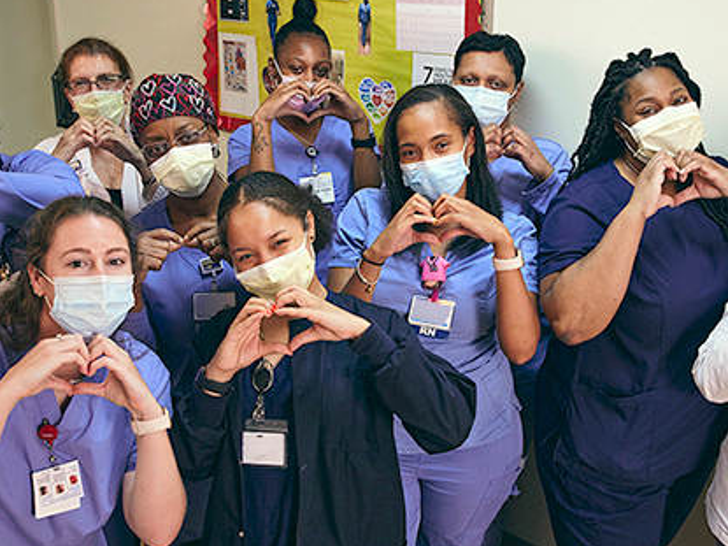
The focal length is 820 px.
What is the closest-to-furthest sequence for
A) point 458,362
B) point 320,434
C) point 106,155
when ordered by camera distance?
point 320,434
point 458,362
point 106,155

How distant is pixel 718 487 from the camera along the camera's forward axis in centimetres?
202

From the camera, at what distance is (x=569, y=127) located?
2870 mm

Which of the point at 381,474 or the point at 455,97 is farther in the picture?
the point at 455,97

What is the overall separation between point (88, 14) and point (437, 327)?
3.52 metres

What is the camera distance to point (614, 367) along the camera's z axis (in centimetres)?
215

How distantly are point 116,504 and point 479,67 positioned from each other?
5.51ft

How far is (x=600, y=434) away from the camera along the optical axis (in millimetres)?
2172

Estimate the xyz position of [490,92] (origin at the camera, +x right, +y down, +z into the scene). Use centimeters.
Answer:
(40, -57, 259)

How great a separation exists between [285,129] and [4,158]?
984 mm

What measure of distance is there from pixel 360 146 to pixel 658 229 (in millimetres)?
1151

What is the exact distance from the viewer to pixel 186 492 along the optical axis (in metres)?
1.93

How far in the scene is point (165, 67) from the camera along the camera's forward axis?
4.43m

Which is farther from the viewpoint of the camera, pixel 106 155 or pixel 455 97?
pixel 106 155

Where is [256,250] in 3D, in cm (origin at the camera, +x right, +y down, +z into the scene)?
(-24, -5, 189)

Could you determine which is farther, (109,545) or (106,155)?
(106,155)

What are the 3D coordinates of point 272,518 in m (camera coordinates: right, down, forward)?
(-0.21, 0.56, 1.89)

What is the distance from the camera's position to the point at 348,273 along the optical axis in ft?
7.54

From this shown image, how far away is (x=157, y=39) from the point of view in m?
4.42

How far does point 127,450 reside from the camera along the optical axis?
191 cm

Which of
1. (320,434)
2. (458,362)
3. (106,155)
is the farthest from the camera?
(106,155)

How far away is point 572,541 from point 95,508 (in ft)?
4.15

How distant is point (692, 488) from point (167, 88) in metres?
1.97
